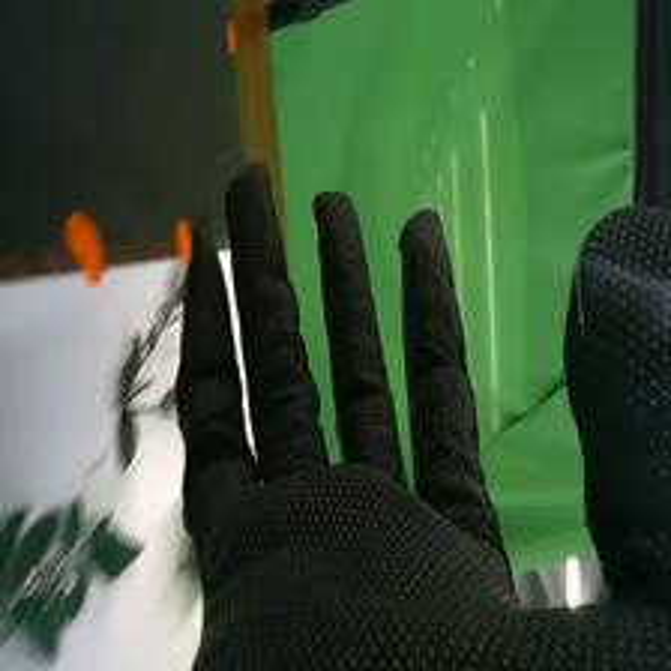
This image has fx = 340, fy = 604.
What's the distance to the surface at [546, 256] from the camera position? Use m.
1.25 m
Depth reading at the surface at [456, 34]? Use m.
1.27 m
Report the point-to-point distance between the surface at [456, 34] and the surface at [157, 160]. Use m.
1.30 m
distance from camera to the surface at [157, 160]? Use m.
0.25 m
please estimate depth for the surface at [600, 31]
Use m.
1.19 m
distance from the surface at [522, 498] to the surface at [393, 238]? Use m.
0.76 m
